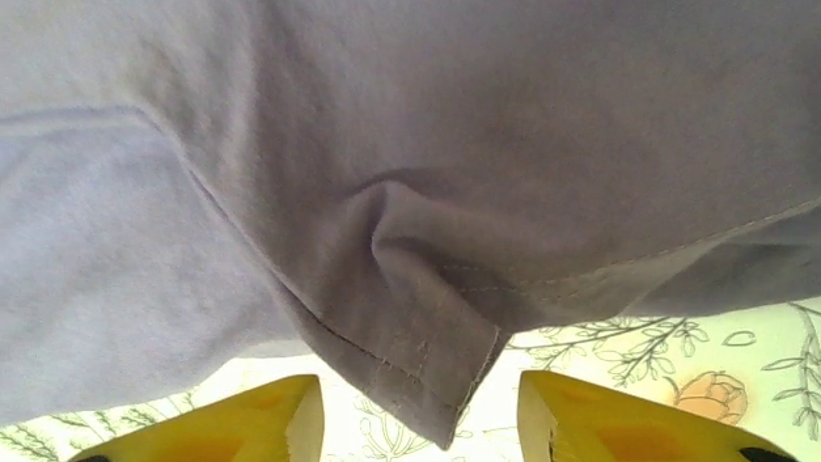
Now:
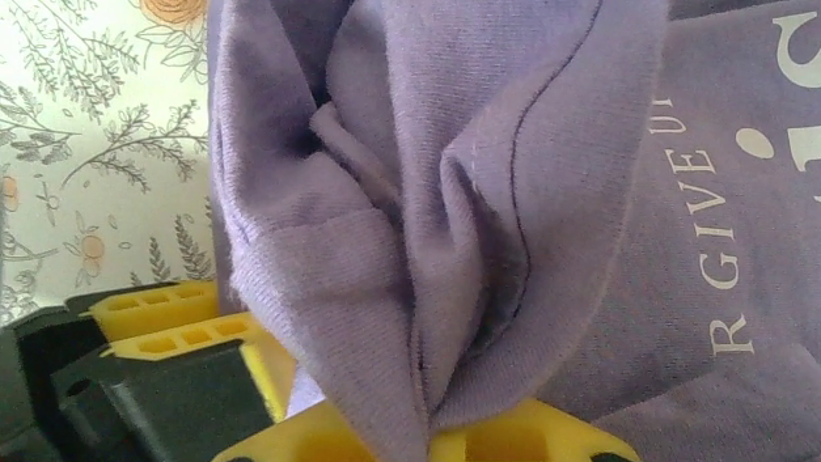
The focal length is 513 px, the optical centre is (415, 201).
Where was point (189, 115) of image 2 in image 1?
out of view
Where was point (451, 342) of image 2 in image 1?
moved
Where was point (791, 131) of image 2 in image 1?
out of view
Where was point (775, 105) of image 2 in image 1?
out of view
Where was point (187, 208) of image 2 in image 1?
out of view
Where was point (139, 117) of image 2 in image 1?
out of view
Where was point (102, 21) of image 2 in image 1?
out of view
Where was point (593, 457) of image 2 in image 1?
on the gripper
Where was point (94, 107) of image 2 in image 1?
out of view
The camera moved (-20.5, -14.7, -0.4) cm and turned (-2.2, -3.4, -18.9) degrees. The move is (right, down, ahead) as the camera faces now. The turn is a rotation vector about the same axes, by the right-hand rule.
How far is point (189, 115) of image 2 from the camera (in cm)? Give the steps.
Same point in image 1: out of view, so can't triangulate
Estimated depth: about 21.5 cm
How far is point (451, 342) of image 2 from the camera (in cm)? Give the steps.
Same point in image 1: it moved, so can't triangulate
Estimated depth: about 7.4 cm
